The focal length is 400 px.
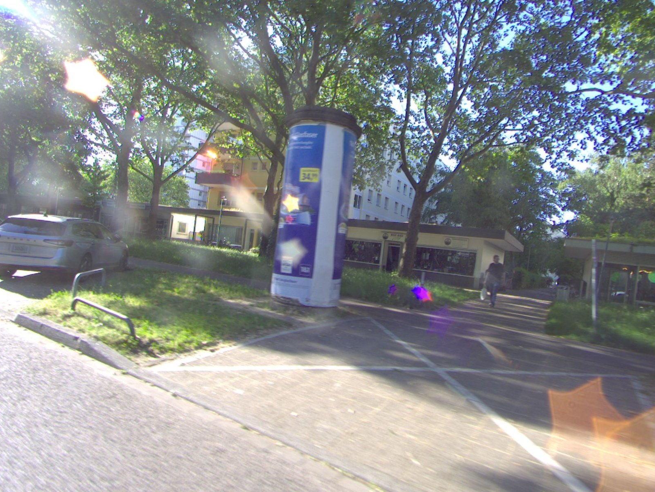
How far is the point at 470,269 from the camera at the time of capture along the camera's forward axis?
31.9m

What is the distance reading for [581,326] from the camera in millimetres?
9083

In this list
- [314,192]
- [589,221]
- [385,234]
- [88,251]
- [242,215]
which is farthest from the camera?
[589,221]

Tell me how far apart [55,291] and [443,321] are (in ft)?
27.6

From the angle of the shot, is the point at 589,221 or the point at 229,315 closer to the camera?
the point at 229,315

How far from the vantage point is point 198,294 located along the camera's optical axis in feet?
30.6

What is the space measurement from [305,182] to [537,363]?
5.15 meters

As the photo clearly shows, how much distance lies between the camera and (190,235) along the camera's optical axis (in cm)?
4384

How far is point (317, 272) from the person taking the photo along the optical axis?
8025 millimetres

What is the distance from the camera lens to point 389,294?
11.5m

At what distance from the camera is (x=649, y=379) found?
5.84 metres

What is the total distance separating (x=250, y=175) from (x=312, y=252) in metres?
32.4

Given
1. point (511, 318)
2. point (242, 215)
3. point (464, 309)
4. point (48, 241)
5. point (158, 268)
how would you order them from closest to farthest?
point (48, 241) → point (511, 318) → point (464, 309) → point (158, 268) → point (242, 215)

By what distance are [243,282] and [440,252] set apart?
24030 millimetres

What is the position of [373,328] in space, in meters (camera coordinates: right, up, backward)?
(0.88, -1.49, -7.57)

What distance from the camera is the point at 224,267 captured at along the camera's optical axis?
15.4 metres

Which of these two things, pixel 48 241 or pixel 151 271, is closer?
pixel 48 241

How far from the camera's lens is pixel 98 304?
6919 millimetres

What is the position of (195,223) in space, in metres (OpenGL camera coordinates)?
(-11.80, 1.90, -36.68)

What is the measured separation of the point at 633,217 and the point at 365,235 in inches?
938

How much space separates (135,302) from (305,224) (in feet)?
11.2

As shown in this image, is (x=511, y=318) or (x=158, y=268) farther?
(x=158, y=268)

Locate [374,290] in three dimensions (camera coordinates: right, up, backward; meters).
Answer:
(1.45, -1.30, -12.27)
